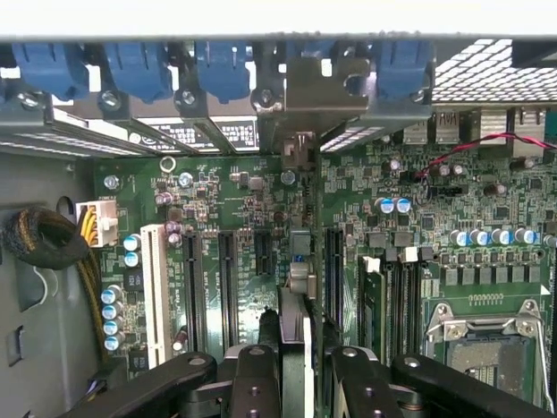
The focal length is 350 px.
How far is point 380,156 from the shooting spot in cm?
20.5

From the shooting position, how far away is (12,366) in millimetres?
143

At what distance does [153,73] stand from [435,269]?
19.2 cm

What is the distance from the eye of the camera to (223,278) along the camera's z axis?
0.205 metres

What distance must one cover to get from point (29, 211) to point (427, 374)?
160 millimetres

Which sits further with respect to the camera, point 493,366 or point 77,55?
point 493,366

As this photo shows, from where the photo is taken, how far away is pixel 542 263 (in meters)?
0.214

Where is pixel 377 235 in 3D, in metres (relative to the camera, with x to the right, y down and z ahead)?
(0.058, 0.016, 0.205)

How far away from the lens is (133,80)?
0.081 m

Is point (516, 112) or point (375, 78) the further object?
point (516, 112)

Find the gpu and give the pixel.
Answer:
(294,342)

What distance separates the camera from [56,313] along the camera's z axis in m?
0.173

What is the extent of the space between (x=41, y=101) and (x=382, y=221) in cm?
17.3

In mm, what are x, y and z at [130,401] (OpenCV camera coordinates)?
(-33, 43, 77)

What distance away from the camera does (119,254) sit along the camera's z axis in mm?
202

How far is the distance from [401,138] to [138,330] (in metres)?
0.187

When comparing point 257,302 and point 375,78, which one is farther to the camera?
point 257,302

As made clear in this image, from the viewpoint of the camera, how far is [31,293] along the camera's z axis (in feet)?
0.507
